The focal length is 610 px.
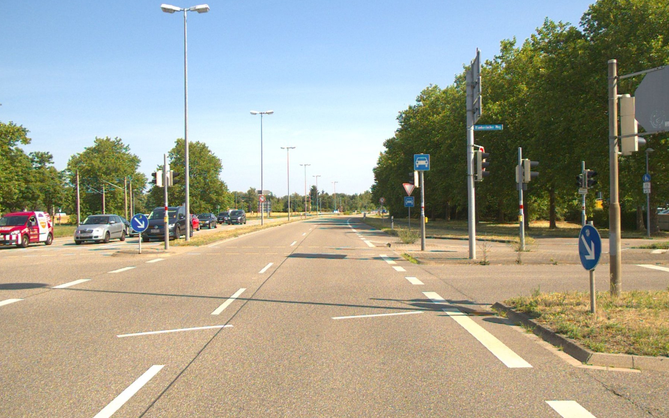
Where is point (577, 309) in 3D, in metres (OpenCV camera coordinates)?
(3.32, 1.31, 8.21)

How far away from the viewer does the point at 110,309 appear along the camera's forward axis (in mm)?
9477

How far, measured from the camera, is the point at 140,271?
15.3 meters

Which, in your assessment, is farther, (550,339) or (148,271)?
(148,271)

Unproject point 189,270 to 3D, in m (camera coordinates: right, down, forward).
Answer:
(-3.77, 1.51, 15.80)

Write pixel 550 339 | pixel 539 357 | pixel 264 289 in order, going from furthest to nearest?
pixel 264 289 → pixel 550 339 → pixel 539 357

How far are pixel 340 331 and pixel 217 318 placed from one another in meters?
1.97

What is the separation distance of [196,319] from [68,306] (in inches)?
102

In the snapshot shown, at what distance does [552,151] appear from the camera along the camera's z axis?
3875cm

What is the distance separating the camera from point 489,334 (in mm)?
7464

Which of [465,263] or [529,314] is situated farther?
[465,263]

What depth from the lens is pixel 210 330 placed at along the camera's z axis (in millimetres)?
7700

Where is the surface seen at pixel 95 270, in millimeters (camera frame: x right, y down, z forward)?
(-6150, 1500, 15712)

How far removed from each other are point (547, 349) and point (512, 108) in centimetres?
4351

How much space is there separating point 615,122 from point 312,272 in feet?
26.8

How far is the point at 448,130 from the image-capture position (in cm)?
5116

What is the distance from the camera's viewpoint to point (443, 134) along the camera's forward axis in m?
54.5

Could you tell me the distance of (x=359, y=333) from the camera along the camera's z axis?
24.7 feet

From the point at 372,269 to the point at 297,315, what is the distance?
279 inches

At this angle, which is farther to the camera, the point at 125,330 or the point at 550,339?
the point at 125,330

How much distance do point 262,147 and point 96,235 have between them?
2677cm

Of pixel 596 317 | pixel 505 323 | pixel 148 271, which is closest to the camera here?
pixel 596 317

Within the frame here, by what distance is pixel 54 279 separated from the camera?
13.6m
